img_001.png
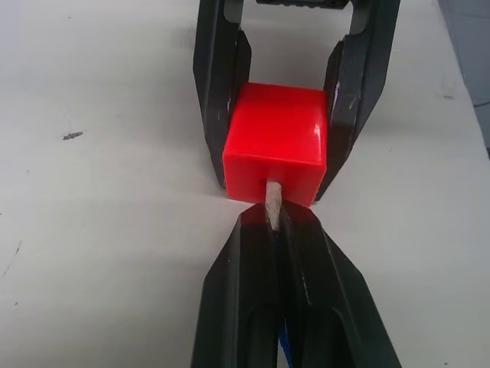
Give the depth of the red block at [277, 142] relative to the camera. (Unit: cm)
8.8
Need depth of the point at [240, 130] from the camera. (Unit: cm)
9.1
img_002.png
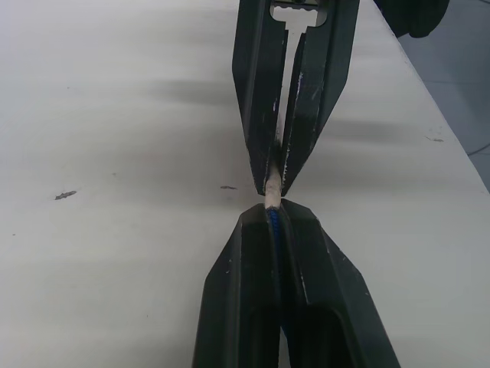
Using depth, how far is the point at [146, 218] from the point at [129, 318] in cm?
3.6
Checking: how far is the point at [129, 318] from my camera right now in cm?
9.1
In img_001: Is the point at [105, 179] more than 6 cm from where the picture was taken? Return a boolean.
True
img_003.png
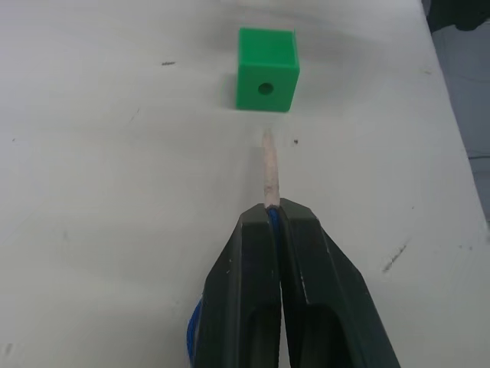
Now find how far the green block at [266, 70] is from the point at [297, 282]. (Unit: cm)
10.3
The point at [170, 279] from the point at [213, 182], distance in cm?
4.5
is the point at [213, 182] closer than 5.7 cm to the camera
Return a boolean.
False
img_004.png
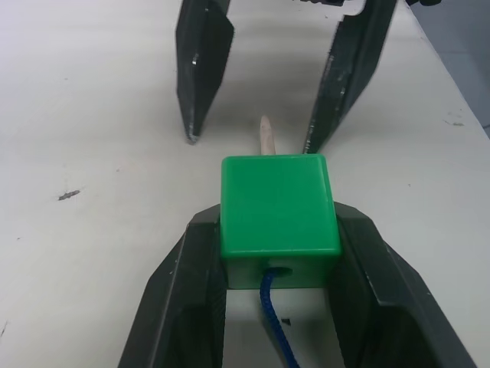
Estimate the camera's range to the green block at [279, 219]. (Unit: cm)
7.4
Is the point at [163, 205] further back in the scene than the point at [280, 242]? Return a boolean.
True
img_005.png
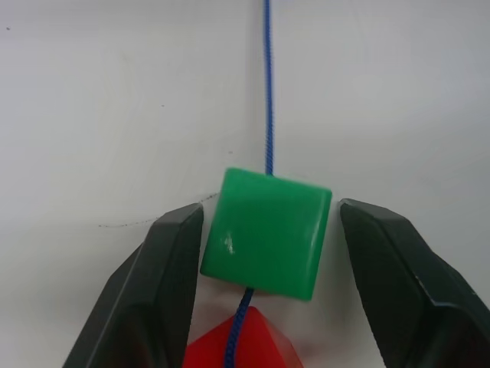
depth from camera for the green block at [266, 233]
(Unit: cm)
8.2
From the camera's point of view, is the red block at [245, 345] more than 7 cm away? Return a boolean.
True
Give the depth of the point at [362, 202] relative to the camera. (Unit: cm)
9.7
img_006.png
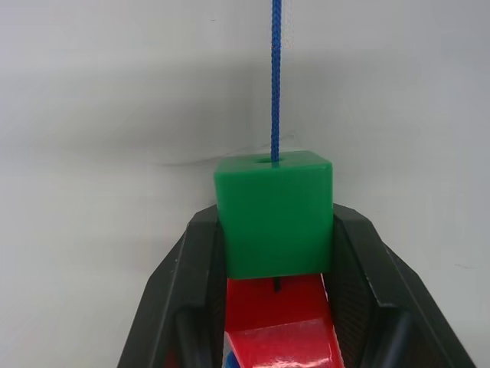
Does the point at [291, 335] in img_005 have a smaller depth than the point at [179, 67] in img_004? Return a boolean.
True
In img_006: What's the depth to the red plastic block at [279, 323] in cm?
8.3
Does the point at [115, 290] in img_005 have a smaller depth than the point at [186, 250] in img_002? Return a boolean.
True
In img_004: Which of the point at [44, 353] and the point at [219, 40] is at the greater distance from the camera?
point at [219, 40]
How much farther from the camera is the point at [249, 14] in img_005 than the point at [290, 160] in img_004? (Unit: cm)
4.1
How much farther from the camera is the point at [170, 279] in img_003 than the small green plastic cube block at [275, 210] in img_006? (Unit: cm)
3.8
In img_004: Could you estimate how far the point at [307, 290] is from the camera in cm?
8.9
